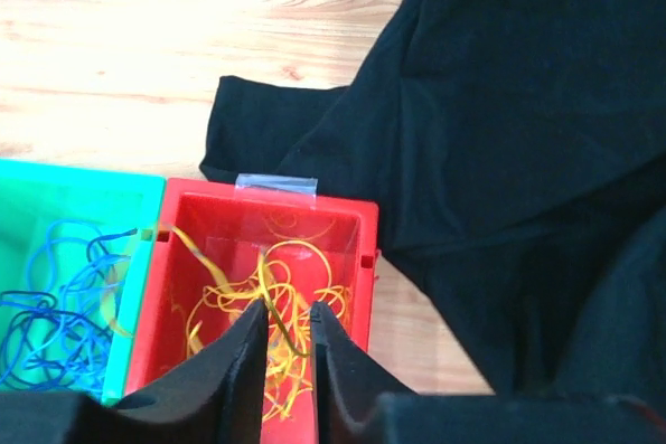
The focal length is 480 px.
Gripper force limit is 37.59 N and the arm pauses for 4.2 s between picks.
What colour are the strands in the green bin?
The strands in the green bin are blue.
Which direction, left or right, aligns the end effector with the green bin @ (41, 169)?
Left
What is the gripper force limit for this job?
The gripper force limit is 37.59 N.
How far in front of the tool tip does the green bin @ (41, 169) sit along the approach axis, ignoring sideways offset (cm)?
12.6 cm
Compute the lateral displacement of the black garment @ (568, 152) from the center of the fingertips. (in cm)
Right 13.1 cm
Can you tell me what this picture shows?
A dark gripper reaches over a red bin of yellow, string-like strands, next to a green bin of blue strands and a black cloth on a wooden surface.
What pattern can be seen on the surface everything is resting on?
Light wood grain
